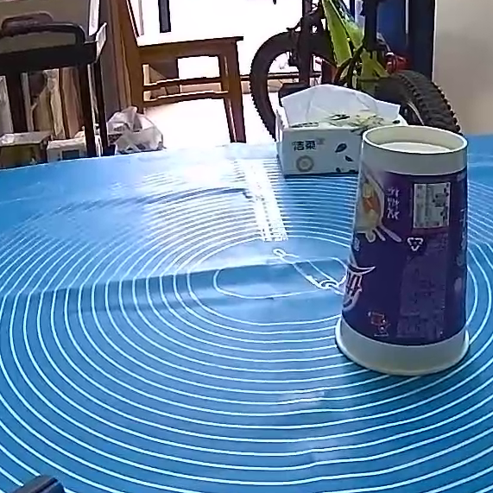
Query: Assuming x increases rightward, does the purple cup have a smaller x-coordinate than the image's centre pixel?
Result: no
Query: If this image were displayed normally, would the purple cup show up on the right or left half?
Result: right
